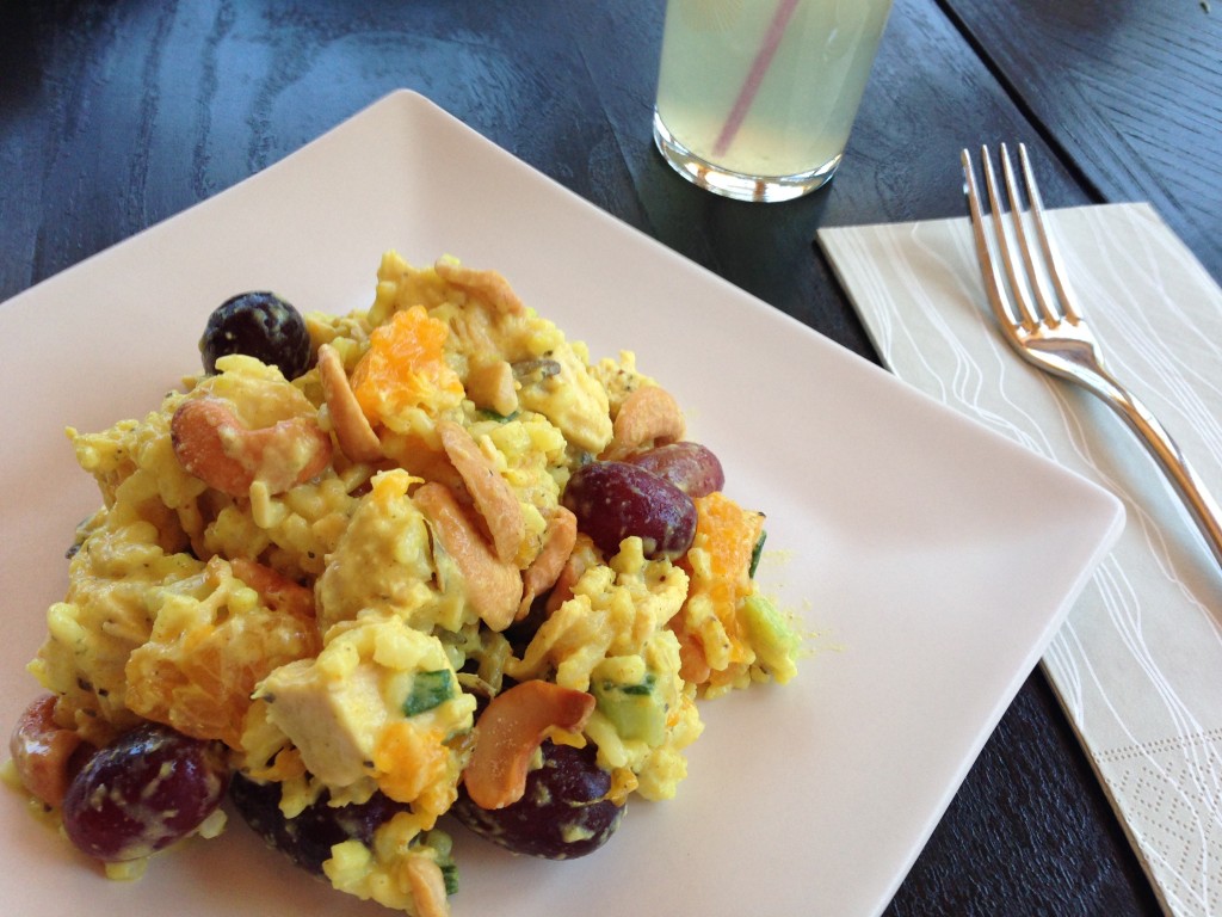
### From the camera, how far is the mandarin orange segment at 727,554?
25.6 centimeters

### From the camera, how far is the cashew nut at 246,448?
23.0 centimeters

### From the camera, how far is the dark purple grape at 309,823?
21.9 centimeters

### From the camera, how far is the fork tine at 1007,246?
35.9 centimeters

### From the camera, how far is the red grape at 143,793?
21.3 centimeters

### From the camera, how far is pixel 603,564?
24.5 centimeters

